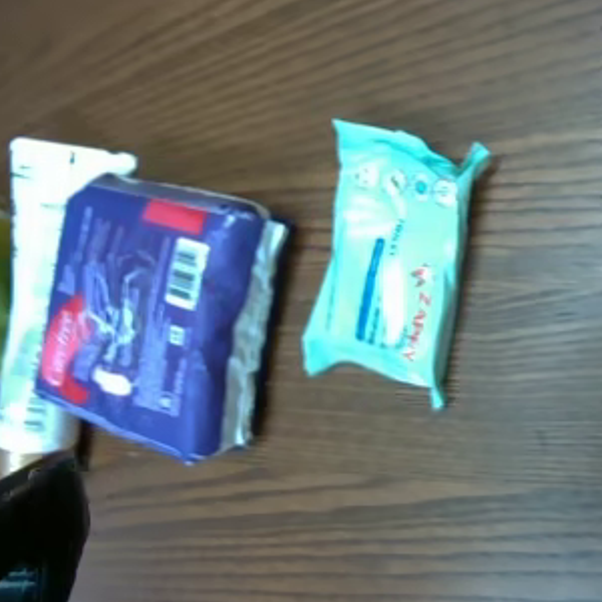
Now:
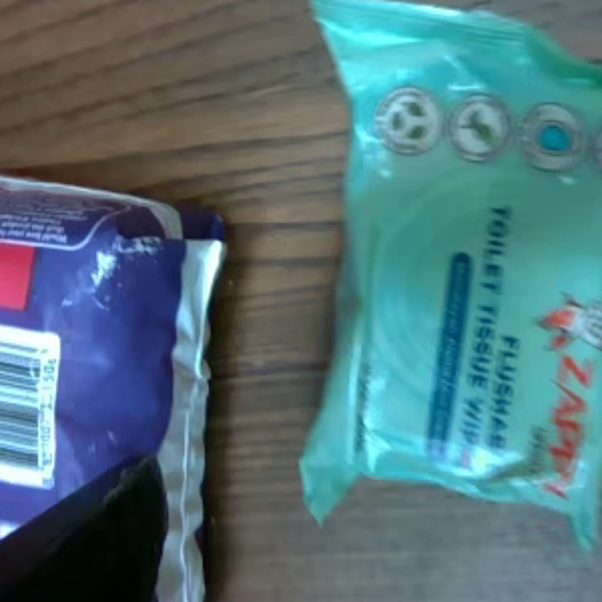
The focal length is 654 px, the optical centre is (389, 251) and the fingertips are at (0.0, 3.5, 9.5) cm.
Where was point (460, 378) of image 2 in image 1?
[373, 297]
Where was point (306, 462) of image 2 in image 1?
[305, 337]
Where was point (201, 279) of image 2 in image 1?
[271, 240]
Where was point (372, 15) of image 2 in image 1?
[357, 131]
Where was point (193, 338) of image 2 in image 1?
[264, 266]
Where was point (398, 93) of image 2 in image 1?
[361, 164]
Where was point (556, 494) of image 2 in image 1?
[408, 359]
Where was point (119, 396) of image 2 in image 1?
[227, 278]
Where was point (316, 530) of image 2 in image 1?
[312, 395]
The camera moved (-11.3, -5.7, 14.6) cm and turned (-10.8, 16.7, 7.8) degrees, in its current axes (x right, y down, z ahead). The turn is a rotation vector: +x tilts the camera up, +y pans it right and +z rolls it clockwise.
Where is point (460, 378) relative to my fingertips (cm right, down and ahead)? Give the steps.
In image 1: (373, 297)
Lens distortion: small
Without the rotation = (373, 297) rotated by (10.8, -16.7, -7.8) degrees = (173, 187)
Shift in x = 173 - 460 = -287 px
Pixels from centre = 173 - 389 = -216 px
Depth = (focal length * move right - pixels from centre * move ahead) / shift = (654 * (-11.3) - (-216) * 14.6) / (-287) = (-7390.2 - (-3153.6)) / (-287) = -4236.6 / (-287) = 14.8 cm
Right of the camera = (x - centre x) * depth / focal length = (460 - 389) * 14.8 / 654 = 1.6 cm
Down from the camera = (y - centre y) * depth / focal length = (378 - 251) * 14.8 / 654 = 2.9 cm
Offset = (right, down, depth) - fingertips = (1.6, 2.9, 14.8) - (0.0, 3.5, 9.5) = (1.6, -0.6, 5.3) cm
Between the fingers? no
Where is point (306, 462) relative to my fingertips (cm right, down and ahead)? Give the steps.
In image 1: (305, 337)
Lens distortion: small
Without the rotation = (305, 337) rotated by (10.8, -16.7, -7.8) degrees = (105, 240)
Shift in y = 240 - 462 = -222 px
Pixels from centre = 240 - 251 = -11 px
Depth = (focal length * move down - pixels from centre * move ahead) / shift = (654 * (-5.7) - (-11) * 14.6) / (-222) = (-3727.8 - (-160.6)) / (-222) = -3567.2 / (-222) = 16.1 cm
Right of the camera = (x - centre x) * depth / focal length = (306 - 389) * 16.1 / 654 = -2.0 cm
Down from the camera = (y - centre y) * depth / focal length = (462 - 251) * 16.1 / 654 = 5.2 cm
Offset = (right, down, depth) - fingertips = (-2.0, 5.2, 16.1) - (0.0, 3.5, 9.5) = (-2.0, 1.7, 6.6) cm
Between the fingers? no
